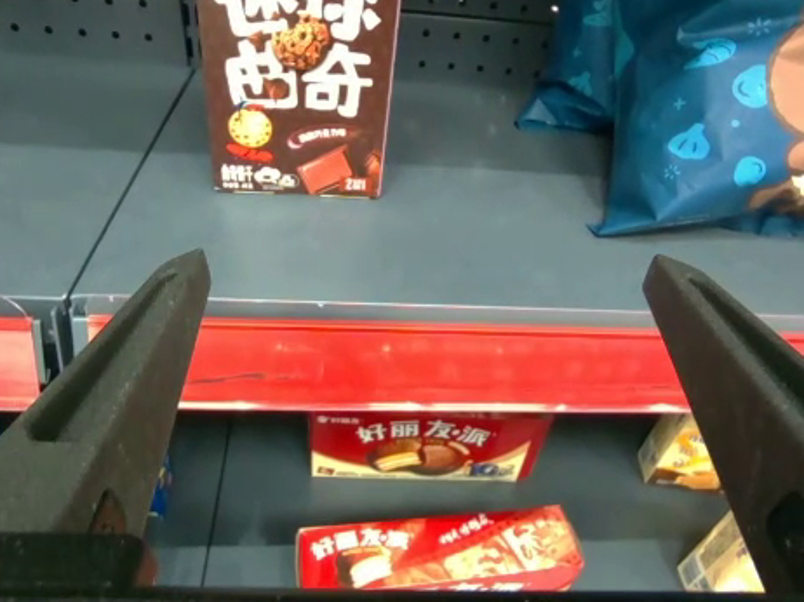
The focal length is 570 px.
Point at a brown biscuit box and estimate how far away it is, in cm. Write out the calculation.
Position in the image: (298, 30)
Endpoints: (206, 86), (390, 86)
Size in pixels = 390 - 206 = 184 px
Actual size: about 9.0 cm
Depth = focal length * actual size / size in pixels = 570 * 9.0 / 184 = 27.9 cm
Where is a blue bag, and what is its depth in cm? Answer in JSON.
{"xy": [778, 140], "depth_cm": 28.1}
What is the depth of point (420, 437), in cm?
62.5
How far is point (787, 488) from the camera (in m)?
0.078
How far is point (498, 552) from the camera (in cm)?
49.6
